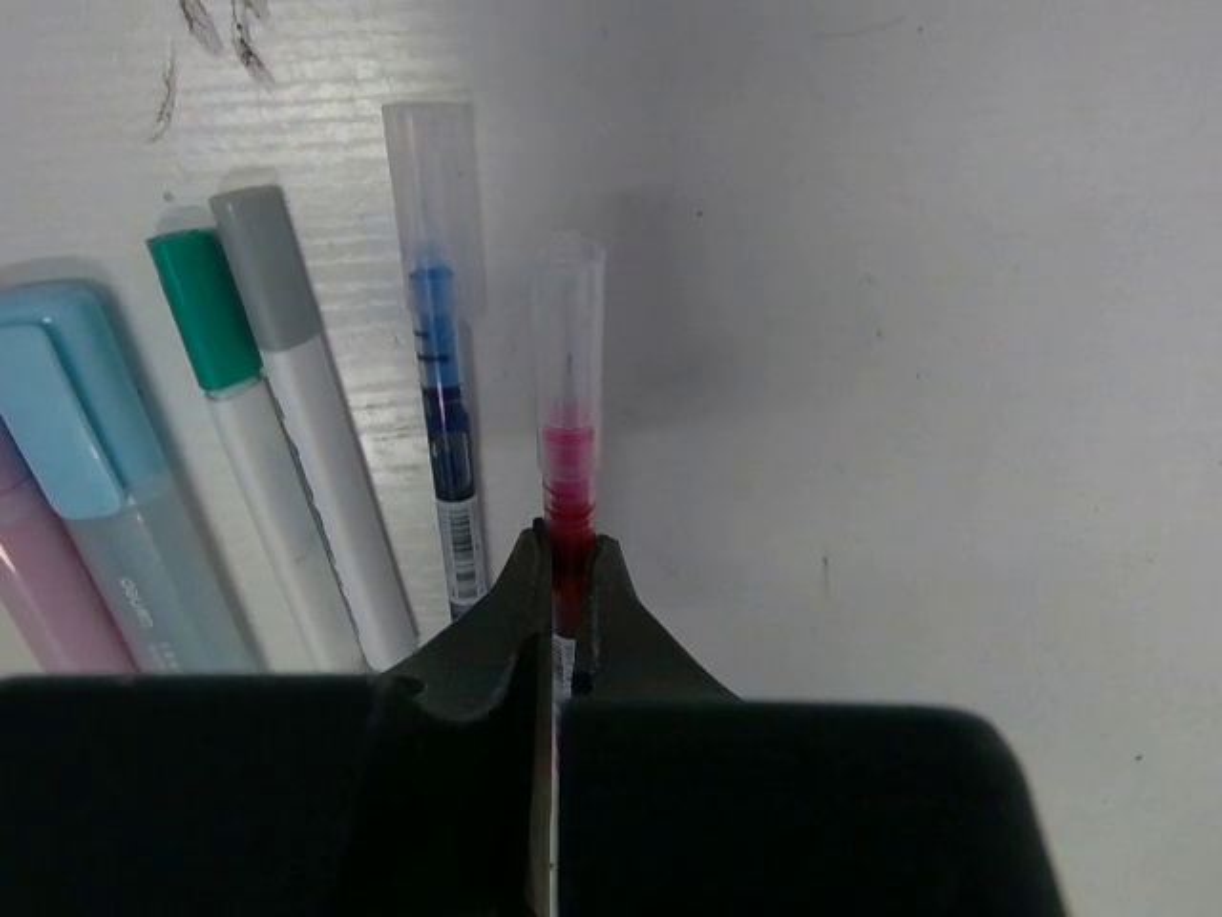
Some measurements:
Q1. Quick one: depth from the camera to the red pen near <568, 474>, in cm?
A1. about 13.0 centimeters

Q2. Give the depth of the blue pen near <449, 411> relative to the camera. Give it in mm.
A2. about 166 millimeters

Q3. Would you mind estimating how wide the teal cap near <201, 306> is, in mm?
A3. about 13 millimeters

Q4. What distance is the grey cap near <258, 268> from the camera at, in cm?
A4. about 14.8 centimeters

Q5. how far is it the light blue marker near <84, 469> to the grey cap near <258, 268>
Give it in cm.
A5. about 5.5 centimeters

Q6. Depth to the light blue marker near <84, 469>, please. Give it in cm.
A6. about 15.2 centimeters

